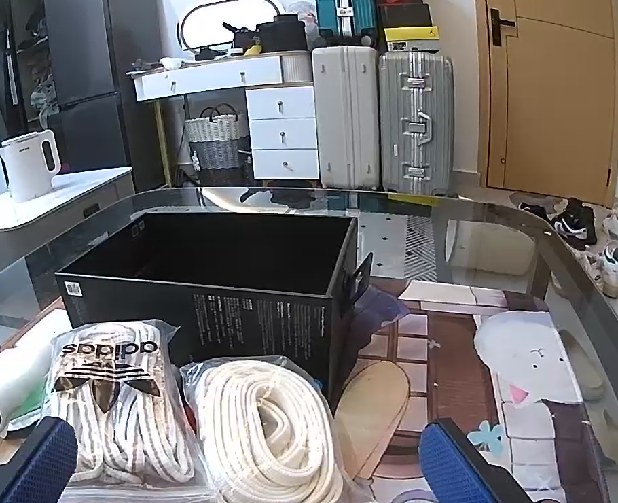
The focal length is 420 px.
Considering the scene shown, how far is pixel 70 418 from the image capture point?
0.428 ft

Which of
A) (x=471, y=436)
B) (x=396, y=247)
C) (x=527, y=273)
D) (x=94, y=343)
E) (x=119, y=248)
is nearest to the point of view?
(x=94, y=343)

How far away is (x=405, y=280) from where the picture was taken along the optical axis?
0.37m

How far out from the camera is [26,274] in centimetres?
41.9

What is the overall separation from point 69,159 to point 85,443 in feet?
8.88

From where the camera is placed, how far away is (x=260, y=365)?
189 millimetres

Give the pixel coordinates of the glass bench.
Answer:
[583, 312]

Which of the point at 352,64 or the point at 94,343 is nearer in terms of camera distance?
the point at 94,343

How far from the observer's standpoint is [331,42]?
1821 mm

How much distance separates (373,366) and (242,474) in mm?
143

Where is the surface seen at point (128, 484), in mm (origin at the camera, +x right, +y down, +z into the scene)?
(-62, 81, 119)

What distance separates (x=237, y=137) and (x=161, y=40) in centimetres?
94.7

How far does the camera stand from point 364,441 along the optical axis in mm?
205

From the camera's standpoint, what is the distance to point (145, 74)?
200.6cm

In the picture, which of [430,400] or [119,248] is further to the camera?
[119,248]

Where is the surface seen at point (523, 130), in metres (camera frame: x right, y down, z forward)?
(1.254, -0.726, 2.120)

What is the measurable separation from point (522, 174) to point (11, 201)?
2545mm

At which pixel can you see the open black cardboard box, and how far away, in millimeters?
(229,291), 207 millimeters

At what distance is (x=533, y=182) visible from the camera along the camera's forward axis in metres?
2.23
